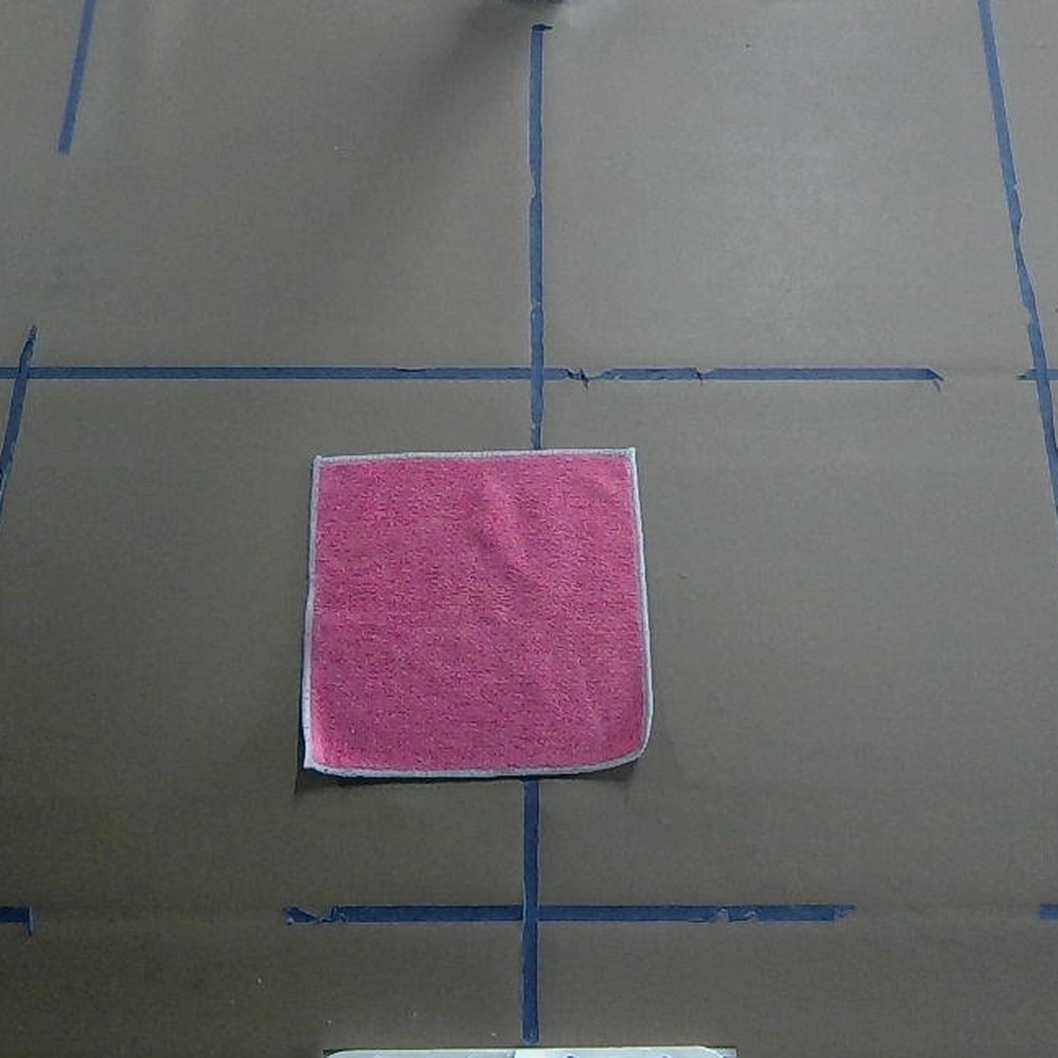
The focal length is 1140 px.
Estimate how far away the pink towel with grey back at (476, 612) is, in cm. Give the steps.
Edges: (305, 617), (646, 608)
Real size ≈ 24.7 cm
Size in pixels = √((646 - 305)² + (617 - 608)²) = 341 px
Distance = focal length · real size / size in pixels = 1140 · 24.7 / 341 = 82.6 cm
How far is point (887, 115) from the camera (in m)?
0.98
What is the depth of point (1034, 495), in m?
0.86
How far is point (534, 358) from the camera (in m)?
0.90
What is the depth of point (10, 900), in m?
0.76
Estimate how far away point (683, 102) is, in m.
0.99
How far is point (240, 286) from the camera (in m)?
0.92
